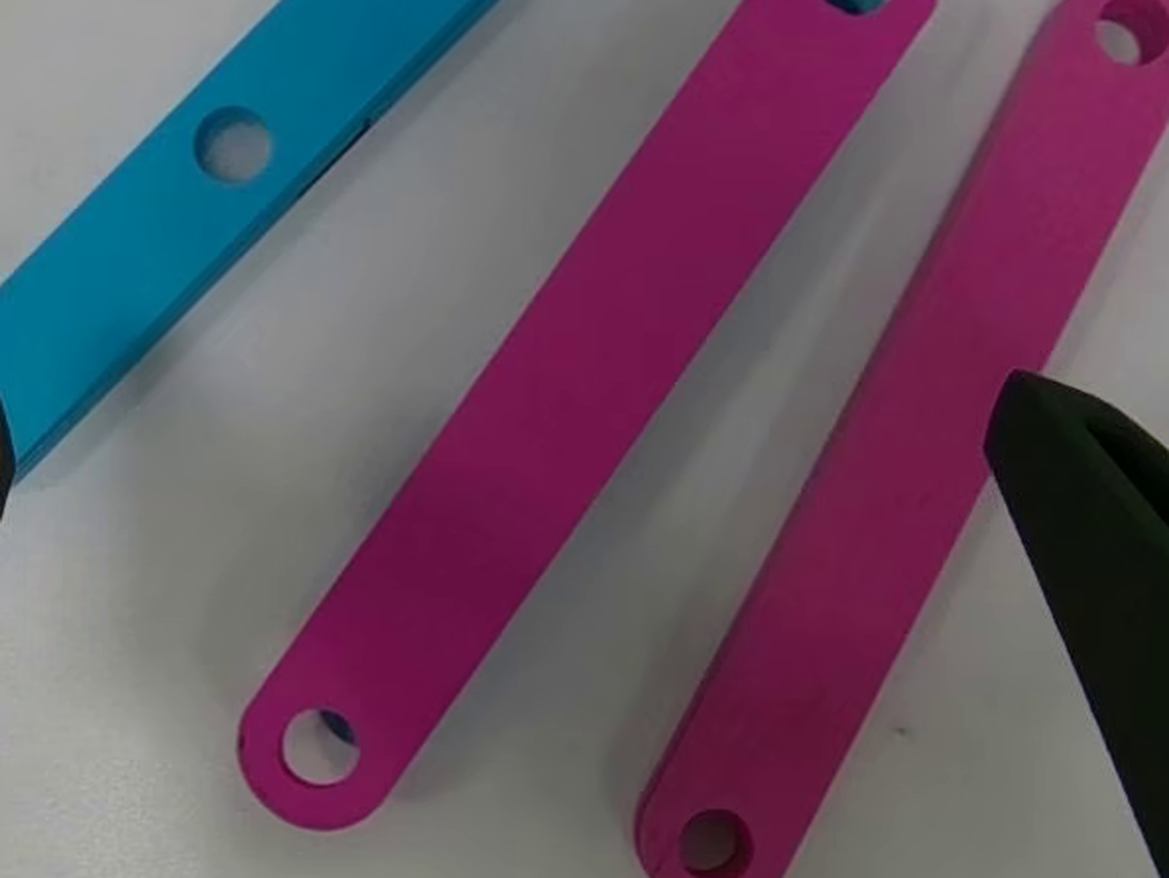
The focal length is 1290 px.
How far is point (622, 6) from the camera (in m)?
0.168
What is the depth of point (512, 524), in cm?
15.2
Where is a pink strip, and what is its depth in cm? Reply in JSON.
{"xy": [729, 162], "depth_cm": 15.4}
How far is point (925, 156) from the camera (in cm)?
16.5
